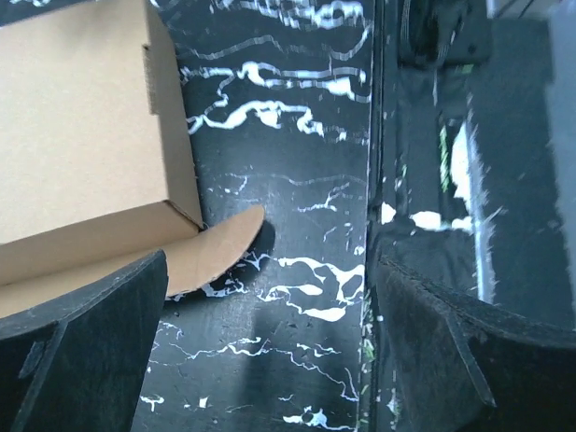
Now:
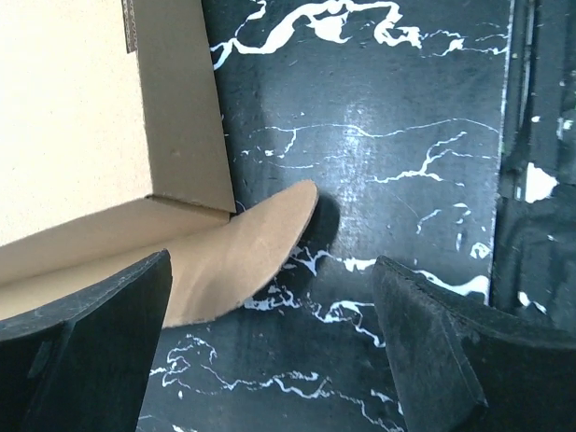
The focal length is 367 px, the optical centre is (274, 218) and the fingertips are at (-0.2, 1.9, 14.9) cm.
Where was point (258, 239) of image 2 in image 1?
[224, 240]
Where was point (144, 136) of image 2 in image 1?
[162, 163]
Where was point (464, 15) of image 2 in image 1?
[347, 121]
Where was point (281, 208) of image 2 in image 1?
[239, 223]
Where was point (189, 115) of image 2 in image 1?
[180, 158]
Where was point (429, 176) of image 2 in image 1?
[329, 208]
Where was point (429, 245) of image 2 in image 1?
[331, 248]
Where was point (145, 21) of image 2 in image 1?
[160, 97]
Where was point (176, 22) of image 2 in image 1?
[172, 100]
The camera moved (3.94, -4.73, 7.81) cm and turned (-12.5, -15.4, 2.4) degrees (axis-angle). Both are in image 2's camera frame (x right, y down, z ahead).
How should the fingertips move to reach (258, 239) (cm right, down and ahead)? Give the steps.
Match in image 1: (224, 240)
Lens distortion: small
Without the rotation = (224, 240) rotated by (12.5, 15.4, -2.4) degrees = (323, 159)
Disparity in y = 159 - 239 = -80 px
Pixels from centre = 159 - 218 = -59 px
Depth = (focal length * move down - pixels from centre * move ahead) / disparity = (367 * (-4.73) - (-59) * 7.81) / (-80) = (-1735.91 - (-460.79)) / (-80) = -1275.12 / (-80) = 15.9 cm
Right of the camera = (x - centre x) * depth / focal length = (258 - 274) * 15.9 / 367 = -0.7 cm
Down from the camera = (y - centre y) * depth / focal length = (239 - 218) * 15.9 / 367 = 0.9 cm
Offset = (right, down, depth) - fingertips = (-0.7, 0.9, 15.9) - (-0.2, 1.9, 14.9) = (-0.5, -1.0, 1.0) cm
Would closing now pinch that exact spot? maybe
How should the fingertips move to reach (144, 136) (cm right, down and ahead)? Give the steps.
Match in image 1: (162, 163)
Lens distortion: small
Without the rotation = (162, 163) rotated by (12.5, 15.4, -2.4) degrees = (257, 84)
Disparity in x = 257 - 144 = 113 px
Pixels from centre = 257 - 274 = -17 px
Depth = (focal length * move right - pixels from centre * move ahead) / disparity = (367 * 3.94 - (-17) * 7.81) / 113 = (1445.98 - (-132.77)) / 113 = 1578.75 / 113 = 14.0 cm
Right of the camera = (x - centre x) * depth / focal length = (144 - 274) * 14.0 / 367 = -5.0 cm
Down from the camera = (y - centre y) * depth / focal length = (136 - 218) * 14.0 / 367 = -3.1 cm
Offset = (right, down, depth) - fingertips = (-5.0, -3.1, 14.0) - (-0.2, 1.9, 14.9) = (-4.8, -5.0, -0.9) cm
Would closing now pinch that exact spot? no
